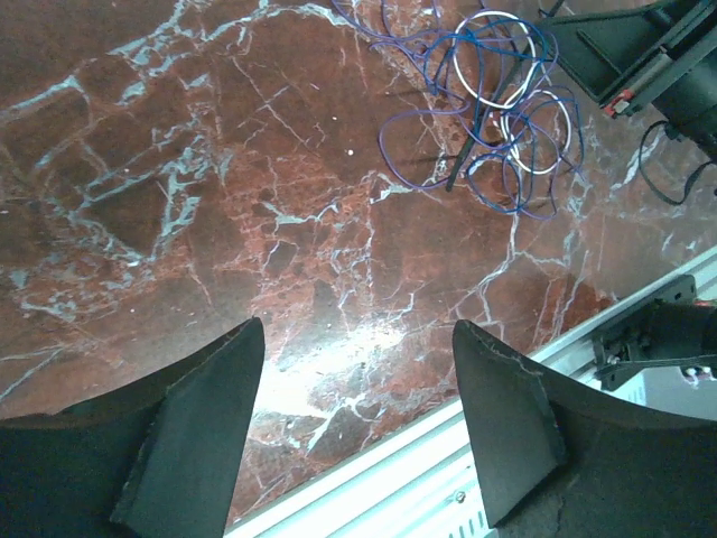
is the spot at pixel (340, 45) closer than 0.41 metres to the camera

Yep

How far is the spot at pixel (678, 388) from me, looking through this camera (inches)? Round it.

21 inches

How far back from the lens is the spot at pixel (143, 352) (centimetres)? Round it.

24 centimetres

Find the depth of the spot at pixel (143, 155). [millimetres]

238 millimetres

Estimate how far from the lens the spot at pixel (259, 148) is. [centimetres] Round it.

27 centimetres

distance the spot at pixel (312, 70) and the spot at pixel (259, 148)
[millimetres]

65 millimetres

